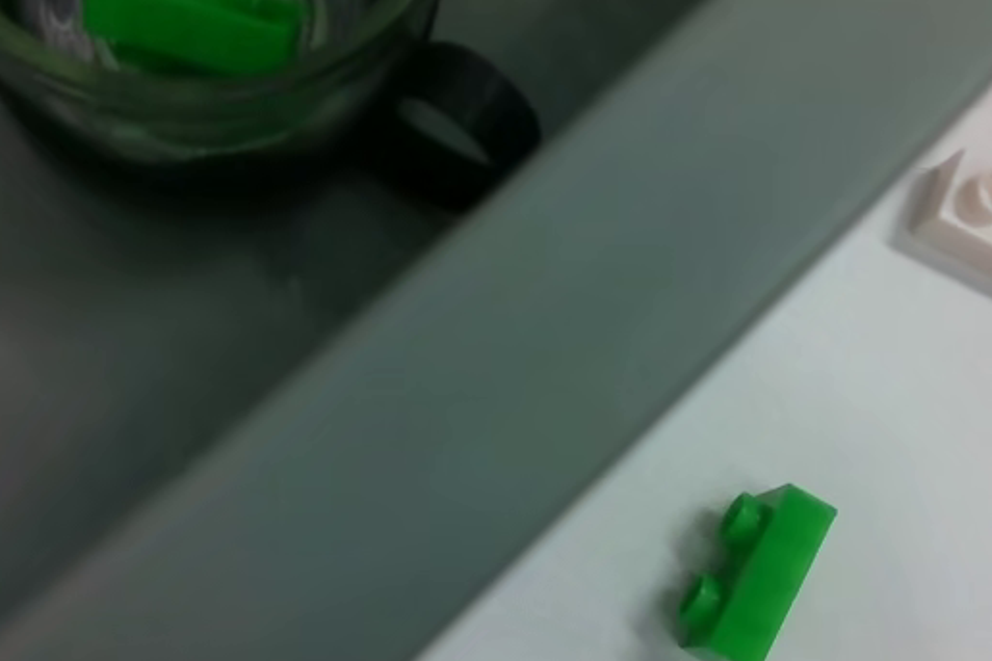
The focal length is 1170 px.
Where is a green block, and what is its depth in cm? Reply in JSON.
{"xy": [732, 615], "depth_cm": 19.3}
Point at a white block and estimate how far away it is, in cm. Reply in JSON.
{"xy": [981, 216], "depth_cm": 21.3}
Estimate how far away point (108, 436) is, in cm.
19.2
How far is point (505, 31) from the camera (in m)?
0.213
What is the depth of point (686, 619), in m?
0.200
